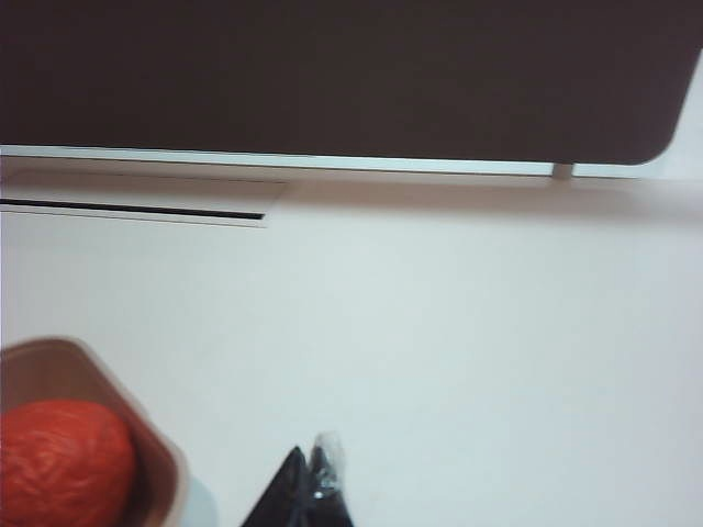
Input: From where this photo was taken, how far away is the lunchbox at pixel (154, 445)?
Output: 24.3 centimetres
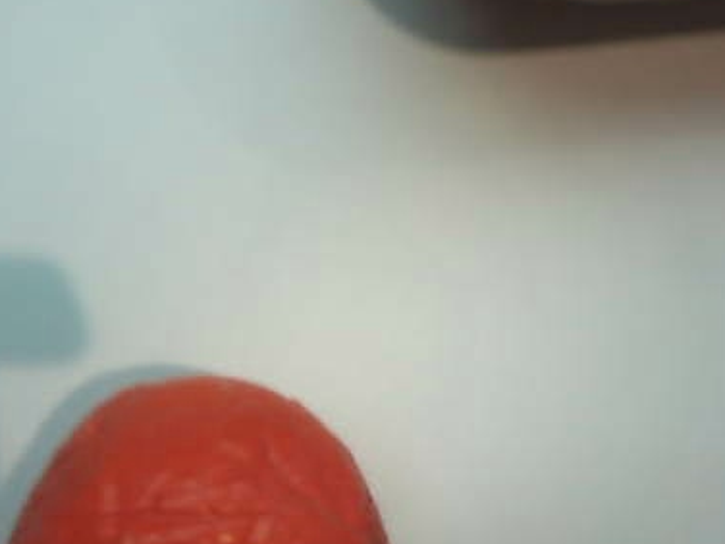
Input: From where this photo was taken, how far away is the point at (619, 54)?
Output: 23.4 centimetres
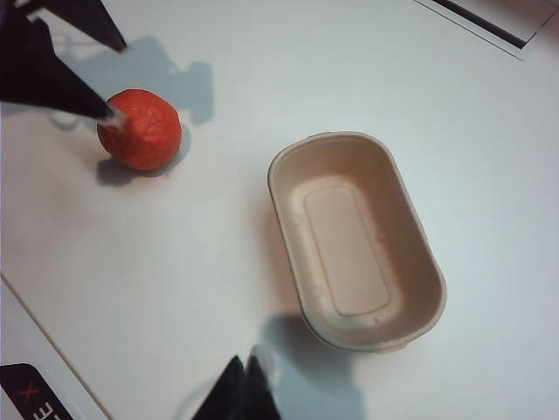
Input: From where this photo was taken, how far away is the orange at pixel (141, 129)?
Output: 35.2 centimetres
